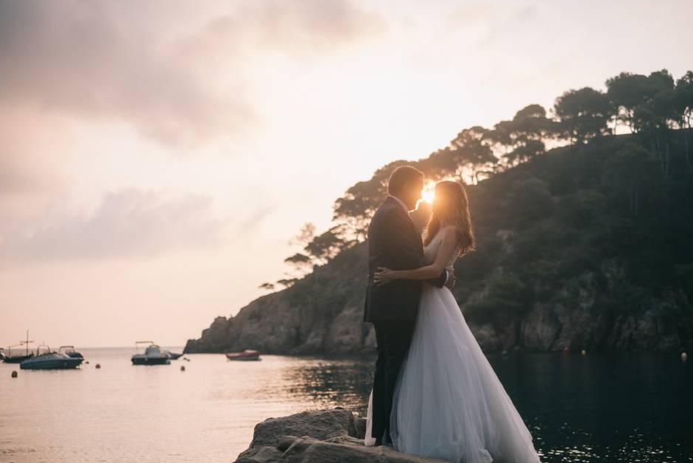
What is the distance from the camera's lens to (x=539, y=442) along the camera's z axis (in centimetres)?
2465

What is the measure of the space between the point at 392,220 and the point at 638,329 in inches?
3022

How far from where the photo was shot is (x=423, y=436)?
7961mm

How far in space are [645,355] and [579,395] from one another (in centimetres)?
3524

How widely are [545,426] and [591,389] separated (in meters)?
13.1

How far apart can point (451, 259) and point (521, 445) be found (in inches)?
94.9

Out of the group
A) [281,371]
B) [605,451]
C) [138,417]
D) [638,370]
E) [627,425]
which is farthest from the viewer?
[281,371]

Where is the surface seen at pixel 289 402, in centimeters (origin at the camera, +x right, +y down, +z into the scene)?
(-365, 1098, 4289)

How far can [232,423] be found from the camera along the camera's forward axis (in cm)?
3509

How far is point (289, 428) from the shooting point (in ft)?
47.0

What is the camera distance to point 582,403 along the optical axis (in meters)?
34.3

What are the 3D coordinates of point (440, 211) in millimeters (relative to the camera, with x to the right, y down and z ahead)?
(1181, -253, 8341)

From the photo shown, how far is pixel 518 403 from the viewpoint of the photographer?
35.4 meters

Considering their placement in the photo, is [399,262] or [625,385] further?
[625,385]

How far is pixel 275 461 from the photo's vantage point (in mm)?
11377

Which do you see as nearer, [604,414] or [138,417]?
[604,414]

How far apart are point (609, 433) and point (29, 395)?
155ft

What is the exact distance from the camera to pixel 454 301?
8728 millimetres

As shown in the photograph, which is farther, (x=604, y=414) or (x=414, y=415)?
(x=604, y=414)

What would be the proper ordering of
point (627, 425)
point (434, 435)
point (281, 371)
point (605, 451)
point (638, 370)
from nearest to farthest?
point (434, 435) < point (605, 451) < point (627, 425) < point (638, 370) < point (281, 371)

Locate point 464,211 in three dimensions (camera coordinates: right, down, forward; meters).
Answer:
(1.46, -0.25, 8.22)

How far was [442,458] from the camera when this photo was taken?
776cm

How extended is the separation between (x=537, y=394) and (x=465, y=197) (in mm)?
33404
